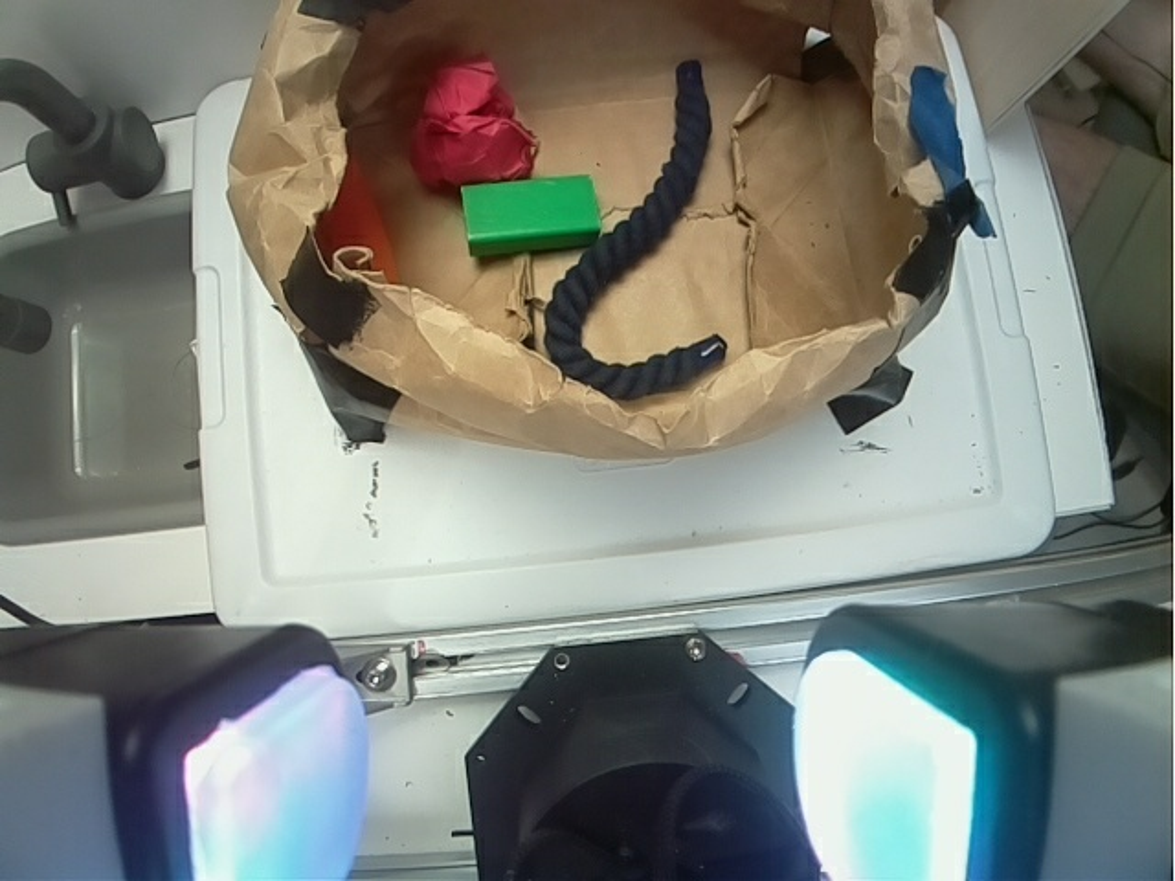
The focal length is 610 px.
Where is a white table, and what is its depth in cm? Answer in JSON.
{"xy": [604, 516], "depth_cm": 28.6}
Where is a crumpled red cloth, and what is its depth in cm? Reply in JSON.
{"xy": [469, 118], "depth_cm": 25.2}
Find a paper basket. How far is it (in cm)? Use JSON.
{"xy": [551, 395], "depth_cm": 16.1}
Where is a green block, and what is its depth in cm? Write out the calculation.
Position in the image: (529, 213)
Edges: (466, 223), (599, 208)
Span in the image = √((599 - 466)² + (223 - 208)²) = 134 px
Real span ≈ 6.1 cm
Distance = focal length · real span / span in the image = 610 · 6.1 / 134 = 27.8 cm
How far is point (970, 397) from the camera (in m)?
0.286
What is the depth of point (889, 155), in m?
0.198
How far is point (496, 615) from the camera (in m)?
0.283
